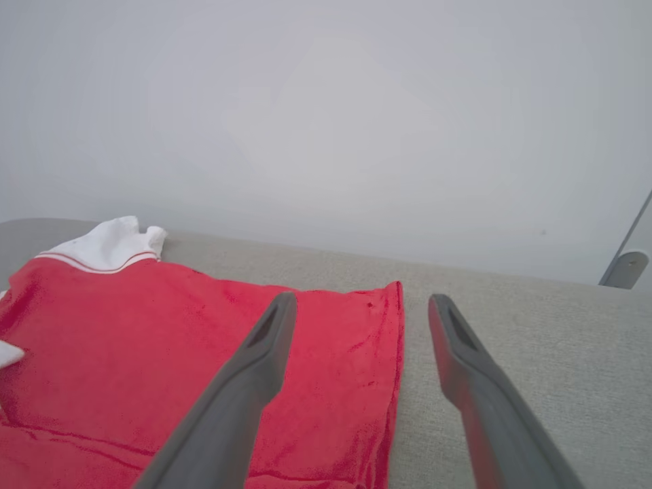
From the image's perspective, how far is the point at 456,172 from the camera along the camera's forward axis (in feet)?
1.399

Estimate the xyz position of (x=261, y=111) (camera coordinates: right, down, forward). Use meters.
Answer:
(-0.087, -0.180, 0.460)

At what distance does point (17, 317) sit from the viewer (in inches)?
13.31

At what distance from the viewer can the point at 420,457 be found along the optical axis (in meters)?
0.206

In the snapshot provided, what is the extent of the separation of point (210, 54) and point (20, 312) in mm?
353

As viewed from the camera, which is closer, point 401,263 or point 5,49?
point 401,263

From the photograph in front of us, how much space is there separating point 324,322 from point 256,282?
96mm

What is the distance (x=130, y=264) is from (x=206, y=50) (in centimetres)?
27.6

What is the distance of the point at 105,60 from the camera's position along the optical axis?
48.3cm

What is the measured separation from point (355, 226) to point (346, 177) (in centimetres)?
8.6

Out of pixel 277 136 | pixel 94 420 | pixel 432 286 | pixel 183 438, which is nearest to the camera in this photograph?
pixel 183 438

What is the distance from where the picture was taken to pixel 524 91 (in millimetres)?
343

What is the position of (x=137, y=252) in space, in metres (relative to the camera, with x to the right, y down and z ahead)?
(-0.216, 0.009, 0.402)

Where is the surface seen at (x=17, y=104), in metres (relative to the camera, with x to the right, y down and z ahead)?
(-0.524, -0.239, 0.588)

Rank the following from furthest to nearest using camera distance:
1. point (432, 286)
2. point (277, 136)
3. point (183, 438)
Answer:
point (277, 136) > point (432, 286) > point (183, 438)

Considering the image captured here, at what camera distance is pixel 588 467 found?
18.7 cm

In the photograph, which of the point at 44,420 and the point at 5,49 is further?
the point at 5,49

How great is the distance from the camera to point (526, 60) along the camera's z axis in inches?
12.73

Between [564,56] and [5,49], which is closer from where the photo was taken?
[564,56]

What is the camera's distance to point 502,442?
0.194 ft

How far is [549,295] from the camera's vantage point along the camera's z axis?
304 mm

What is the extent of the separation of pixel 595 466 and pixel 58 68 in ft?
2.517

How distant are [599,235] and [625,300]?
0.168 metres
